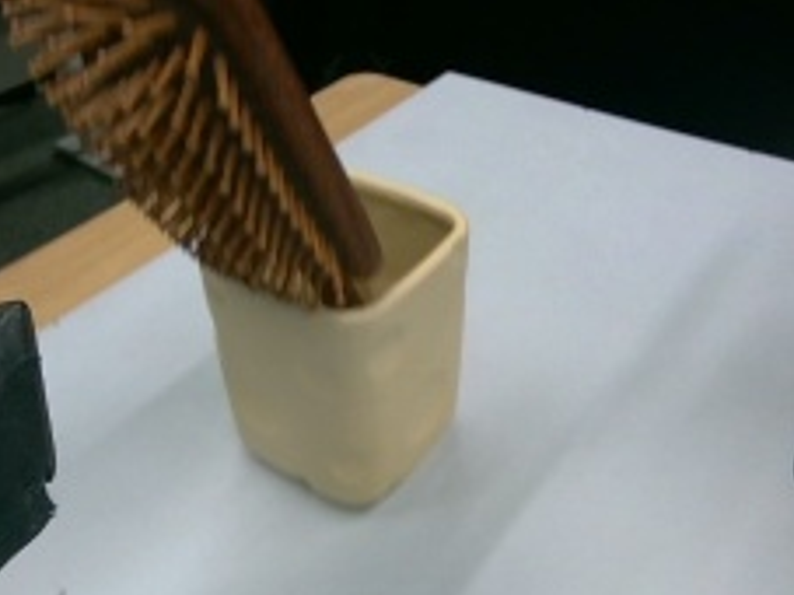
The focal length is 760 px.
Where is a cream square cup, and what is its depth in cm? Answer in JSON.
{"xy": [337, 372], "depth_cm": 26.3}
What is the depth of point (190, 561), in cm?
30.6
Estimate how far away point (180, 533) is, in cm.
31.7
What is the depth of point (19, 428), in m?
0.082
